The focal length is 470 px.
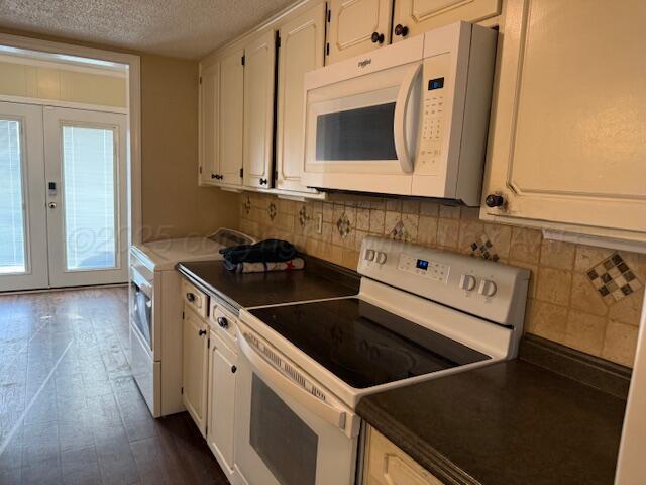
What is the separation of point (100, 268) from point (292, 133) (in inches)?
156

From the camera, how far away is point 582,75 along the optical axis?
37.8 inches

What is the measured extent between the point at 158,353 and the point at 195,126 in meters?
1.60

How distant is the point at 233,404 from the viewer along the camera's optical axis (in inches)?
75.7

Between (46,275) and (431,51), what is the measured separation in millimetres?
4966

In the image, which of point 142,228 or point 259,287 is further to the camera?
point 142,228

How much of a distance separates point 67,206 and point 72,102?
1074 millimetres

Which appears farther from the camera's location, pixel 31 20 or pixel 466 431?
pixel 31 20

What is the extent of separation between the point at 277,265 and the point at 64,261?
3.60m

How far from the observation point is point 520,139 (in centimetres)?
110

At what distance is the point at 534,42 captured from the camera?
3.47 feet

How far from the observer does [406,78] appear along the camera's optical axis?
128 centimetres

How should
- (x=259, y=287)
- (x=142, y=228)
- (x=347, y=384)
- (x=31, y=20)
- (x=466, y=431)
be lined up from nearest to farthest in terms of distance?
(x=466, y=431) → (x=347, y=384) → (x=259, y=287) → (x=31, y=20) → (x=142, y=228)

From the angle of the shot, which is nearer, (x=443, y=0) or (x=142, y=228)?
(x=443, y=0)

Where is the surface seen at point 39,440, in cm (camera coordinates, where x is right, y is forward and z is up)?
(-141, 233, -98)

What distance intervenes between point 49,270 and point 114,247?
0.68 m

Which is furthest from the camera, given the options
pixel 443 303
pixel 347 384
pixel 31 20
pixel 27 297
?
pixel 27 297

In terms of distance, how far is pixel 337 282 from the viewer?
2.24 meters

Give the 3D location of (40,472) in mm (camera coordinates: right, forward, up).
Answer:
(-1263, 2088, -1028)

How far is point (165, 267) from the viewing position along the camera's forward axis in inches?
97.7

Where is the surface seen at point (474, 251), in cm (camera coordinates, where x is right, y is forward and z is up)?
(51, 158, -3)

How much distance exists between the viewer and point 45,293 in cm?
486

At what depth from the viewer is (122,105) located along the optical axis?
16.5ft
